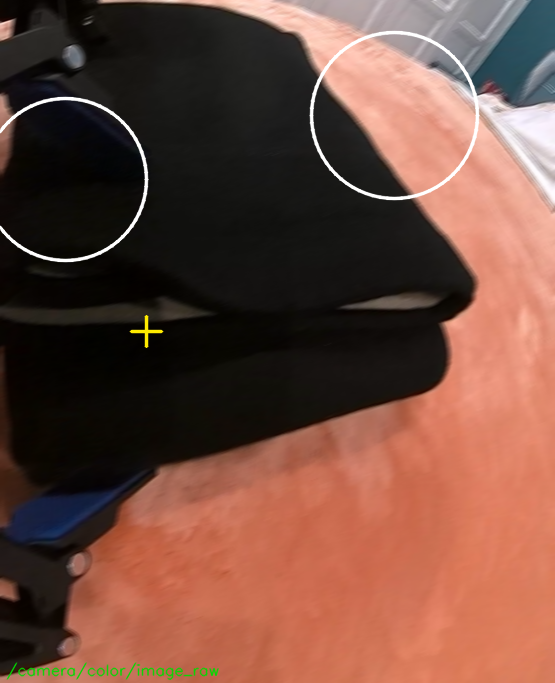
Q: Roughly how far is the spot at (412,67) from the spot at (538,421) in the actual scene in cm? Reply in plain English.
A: Close to 90.7 centimeters.
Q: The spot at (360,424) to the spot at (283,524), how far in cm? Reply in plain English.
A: 5.4 centimeters or so.
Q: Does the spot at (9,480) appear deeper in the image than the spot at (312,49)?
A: no
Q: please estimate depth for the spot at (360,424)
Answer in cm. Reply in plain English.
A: I'd say 14.5 centimeters.
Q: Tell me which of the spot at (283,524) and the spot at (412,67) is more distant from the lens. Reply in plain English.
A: The spot at (412,67) is deeper.
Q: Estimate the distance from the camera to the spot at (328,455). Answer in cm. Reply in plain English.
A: 13.4 centimeters or so.
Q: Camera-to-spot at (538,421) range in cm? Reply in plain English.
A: Maybe 21.0 centimeters.
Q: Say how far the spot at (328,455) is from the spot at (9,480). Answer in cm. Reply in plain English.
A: The distance is about 11.8 centimeters.
